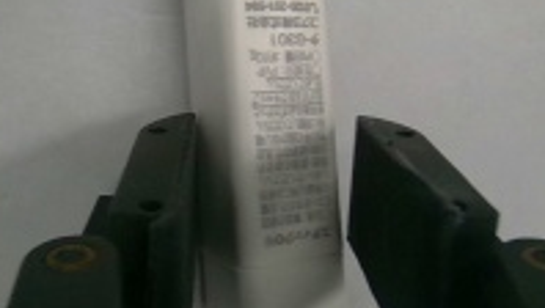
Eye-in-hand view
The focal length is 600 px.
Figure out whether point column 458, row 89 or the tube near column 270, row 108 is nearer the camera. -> the tube near column 270, row 108
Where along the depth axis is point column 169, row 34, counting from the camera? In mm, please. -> 108 millimetres
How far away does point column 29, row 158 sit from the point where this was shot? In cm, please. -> 9.6 centimetres
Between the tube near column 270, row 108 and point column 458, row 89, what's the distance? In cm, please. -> 6.6 centimetres
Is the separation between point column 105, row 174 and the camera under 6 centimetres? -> no
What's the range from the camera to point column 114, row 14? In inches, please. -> 4.1 inches
